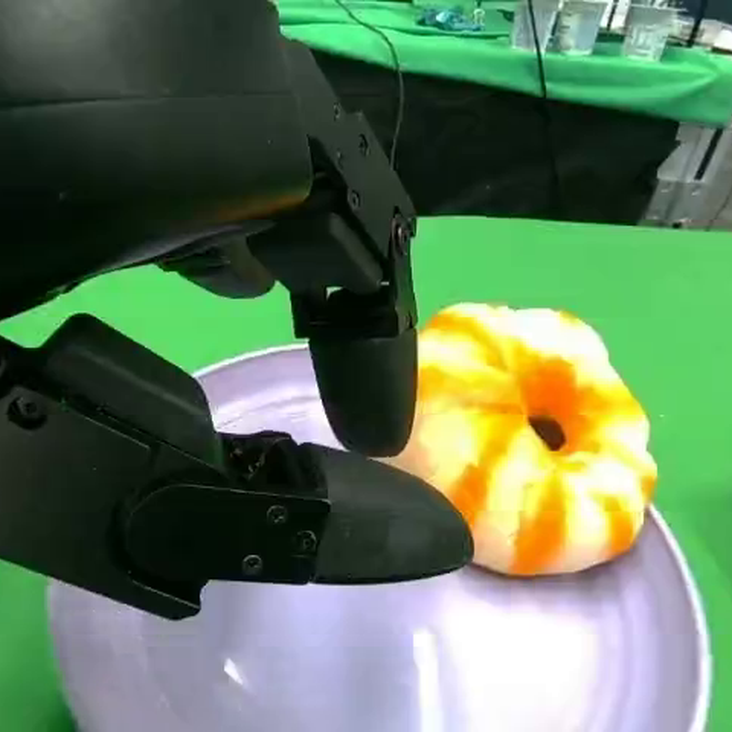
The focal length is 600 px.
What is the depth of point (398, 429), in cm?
14.9
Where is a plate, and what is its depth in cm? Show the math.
Position in the image: (598, 648)
Edge pixels: (51, 620), (703, 620)
Span in pixels = 703 - 51 = 652 px
True span: about 18.3 cm
Depth = focal length * true span / span in pixels = 600 * 18.3 / 652 = 16.8 cm
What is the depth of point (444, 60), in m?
0.72
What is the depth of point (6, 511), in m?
0.08
